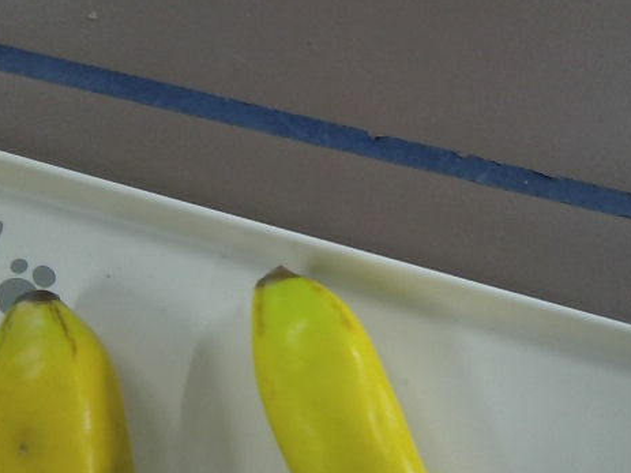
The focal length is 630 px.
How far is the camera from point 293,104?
227mm

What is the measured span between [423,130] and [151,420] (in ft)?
0.435

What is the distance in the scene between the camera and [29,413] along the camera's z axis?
16.1 centimetres

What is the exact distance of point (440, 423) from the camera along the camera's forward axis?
0.642 ft

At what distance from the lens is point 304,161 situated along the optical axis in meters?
0.221

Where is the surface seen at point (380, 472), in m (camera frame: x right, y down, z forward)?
(0.017, 0.060, 0.160)

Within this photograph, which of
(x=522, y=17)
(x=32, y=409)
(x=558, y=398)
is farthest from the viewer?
(x=522, y=17)

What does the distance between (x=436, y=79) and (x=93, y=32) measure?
4.90 inches

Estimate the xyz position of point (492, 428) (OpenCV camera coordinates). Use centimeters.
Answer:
(5.6, 6.0, 19.6)

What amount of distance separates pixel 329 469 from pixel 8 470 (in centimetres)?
7.8

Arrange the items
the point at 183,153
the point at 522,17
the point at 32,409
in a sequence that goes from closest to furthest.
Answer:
the point at 32,409 → the point at 183,153 → the point at 522,17

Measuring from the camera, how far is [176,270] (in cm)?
20.6

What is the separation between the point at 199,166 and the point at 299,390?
3.53 inches

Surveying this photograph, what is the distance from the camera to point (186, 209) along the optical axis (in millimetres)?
207

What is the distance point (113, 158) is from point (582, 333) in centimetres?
16.6

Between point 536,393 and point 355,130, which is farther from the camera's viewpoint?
point 355,130

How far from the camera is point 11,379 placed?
0.164 m

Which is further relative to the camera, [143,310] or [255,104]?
[255,104]

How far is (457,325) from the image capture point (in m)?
0.204

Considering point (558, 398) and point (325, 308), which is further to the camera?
point (558, 398)

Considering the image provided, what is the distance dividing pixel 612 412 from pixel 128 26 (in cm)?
21.2

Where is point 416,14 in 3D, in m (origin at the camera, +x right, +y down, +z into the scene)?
(0.038, -0.084, 0.240)

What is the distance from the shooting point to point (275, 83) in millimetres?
229
